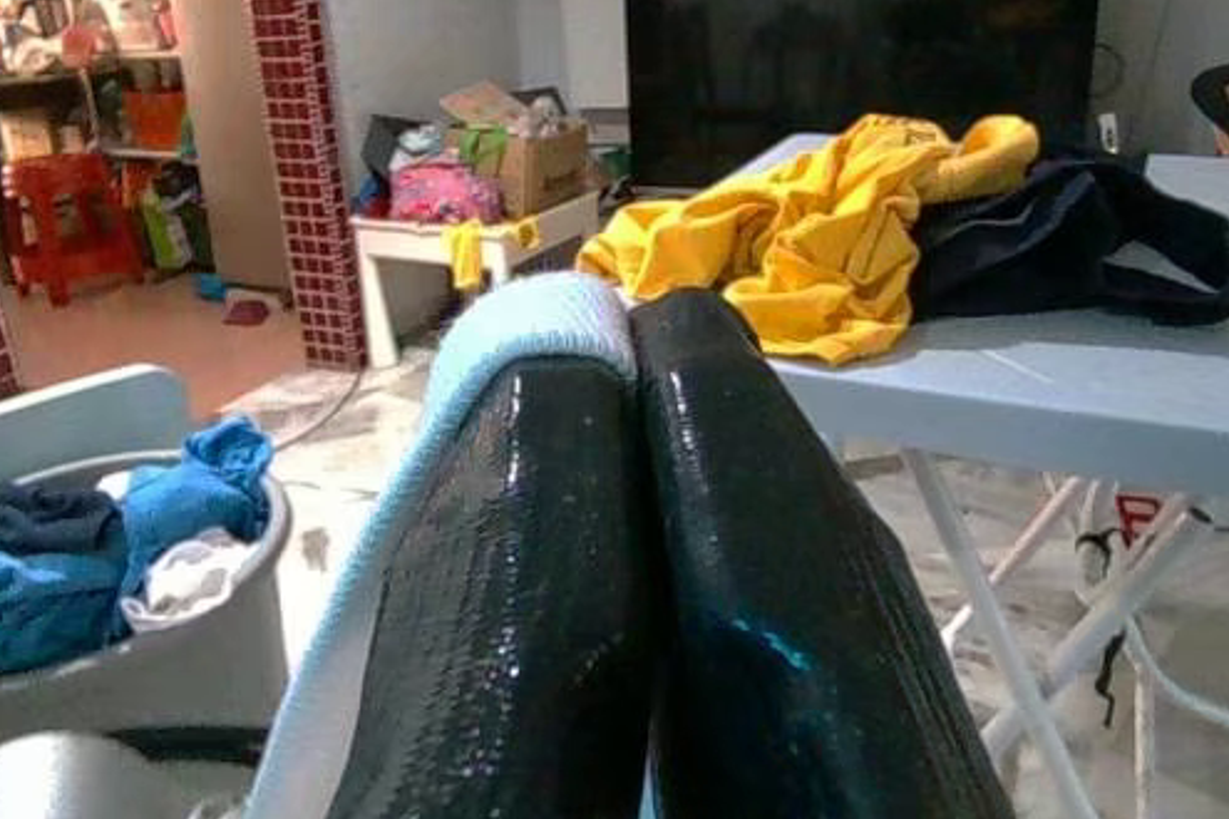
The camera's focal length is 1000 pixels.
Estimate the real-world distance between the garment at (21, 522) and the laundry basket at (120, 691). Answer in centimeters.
Roughly 14.8 cm.
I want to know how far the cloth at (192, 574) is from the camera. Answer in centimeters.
It's about 75.5 cm away.
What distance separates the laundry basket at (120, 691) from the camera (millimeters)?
It's about 723 mm away.
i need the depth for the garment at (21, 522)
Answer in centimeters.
Looks like 75.0 cm.
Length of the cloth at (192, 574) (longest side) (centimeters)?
My estimate is 11.1 cm.
